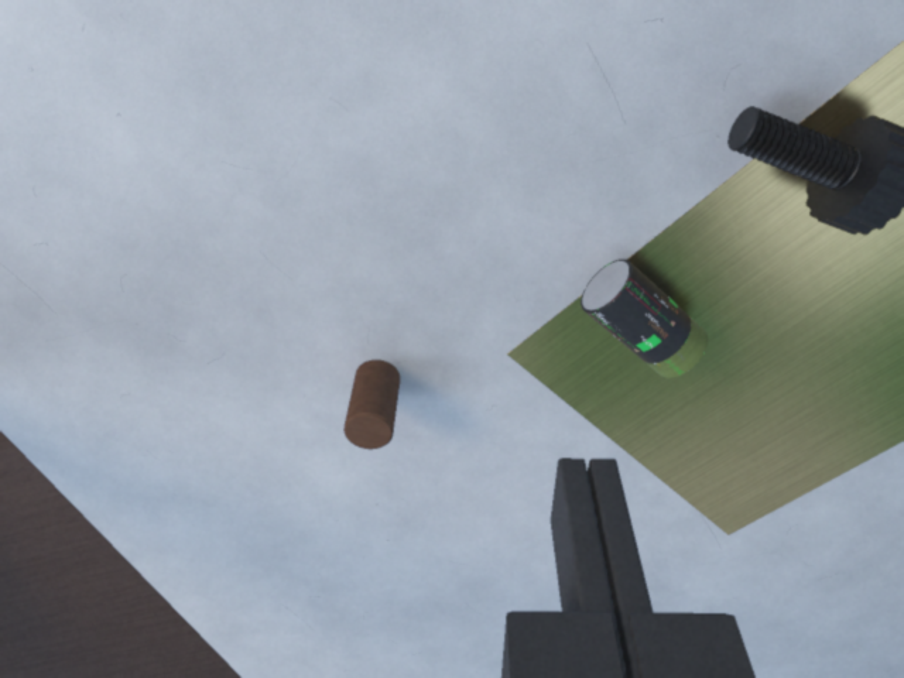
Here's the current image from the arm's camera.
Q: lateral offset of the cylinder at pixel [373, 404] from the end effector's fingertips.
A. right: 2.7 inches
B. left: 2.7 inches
B.

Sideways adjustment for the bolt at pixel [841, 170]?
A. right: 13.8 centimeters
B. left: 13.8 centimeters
A.

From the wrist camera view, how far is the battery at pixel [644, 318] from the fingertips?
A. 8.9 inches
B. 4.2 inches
A.

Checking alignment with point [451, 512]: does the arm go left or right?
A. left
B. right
A.

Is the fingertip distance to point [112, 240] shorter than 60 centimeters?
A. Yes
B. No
A.

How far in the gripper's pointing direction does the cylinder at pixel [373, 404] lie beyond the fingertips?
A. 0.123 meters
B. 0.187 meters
B.

